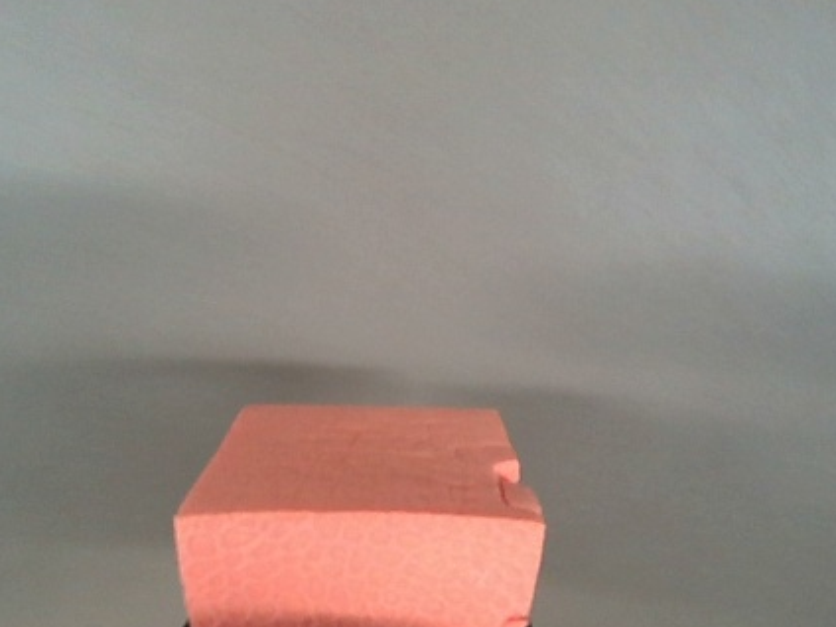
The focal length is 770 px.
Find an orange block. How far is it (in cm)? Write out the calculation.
Pixel: (359, 543)
Edge pixels: (190, 617), (527, 617)
Size in the image = 527 - 190 = 337 px
Real size ≈ 5.8 cm
Distance = focal length · real size / size in the image = 770 · 5.8 / 337 = 13.3 cm
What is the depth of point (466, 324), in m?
0.255
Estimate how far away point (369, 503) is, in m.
0.130
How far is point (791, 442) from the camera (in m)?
0.264
